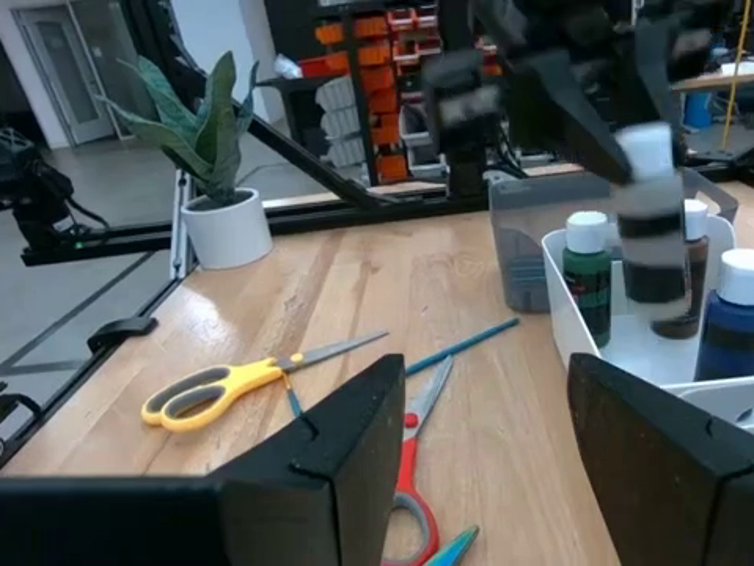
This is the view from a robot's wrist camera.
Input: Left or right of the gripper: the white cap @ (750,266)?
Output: right
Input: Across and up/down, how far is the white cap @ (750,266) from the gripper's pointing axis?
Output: right by 15.8 centimetres, down by 2.9 centimetres
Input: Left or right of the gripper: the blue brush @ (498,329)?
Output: right
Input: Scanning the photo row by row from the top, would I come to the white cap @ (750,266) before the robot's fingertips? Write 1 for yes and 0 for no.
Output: 1
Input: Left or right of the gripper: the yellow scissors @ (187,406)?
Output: left
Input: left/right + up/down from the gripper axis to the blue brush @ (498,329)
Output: right by 4.5 centimetres, down by 12.8 centimetres
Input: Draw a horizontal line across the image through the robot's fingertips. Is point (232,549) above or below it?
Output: below
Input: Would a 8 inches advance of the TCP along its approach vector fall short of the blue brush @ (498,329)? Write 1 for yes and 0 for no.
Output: 1
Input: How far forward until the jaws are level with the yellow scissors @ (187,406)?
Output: 22.9 centimetres
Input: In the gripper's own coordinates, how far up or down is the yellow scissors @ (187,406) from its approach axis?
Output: down by 16.4 centimetres
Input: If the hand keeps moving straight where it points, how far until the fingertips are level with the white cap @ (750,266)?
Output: 15.7 centimetres
